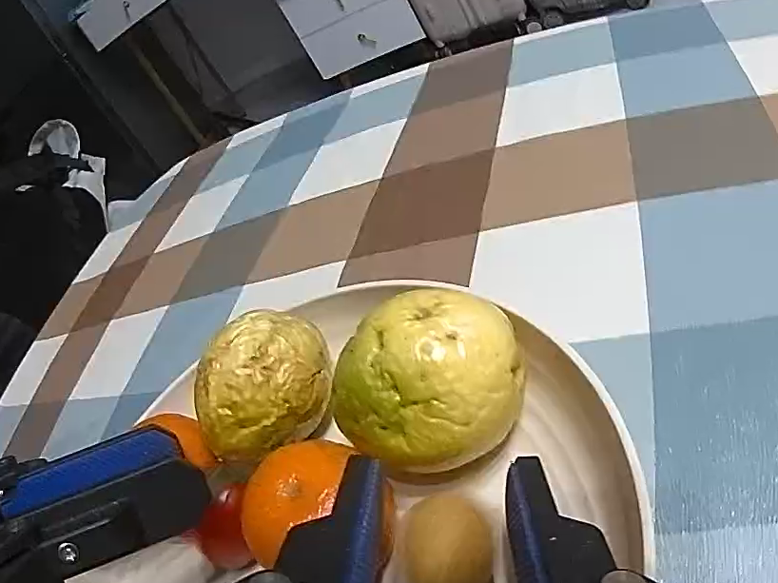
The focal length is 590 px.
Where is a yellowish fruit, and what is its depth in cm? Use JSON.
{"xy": [443, 537], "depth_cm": 13.0}
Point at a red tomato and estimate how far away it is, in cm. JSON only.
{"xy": [222, 541], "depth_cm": 16.0}
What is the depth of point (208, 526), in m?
0.160
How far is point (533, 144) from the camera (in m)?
0.265
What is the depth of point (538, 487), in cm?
10.8
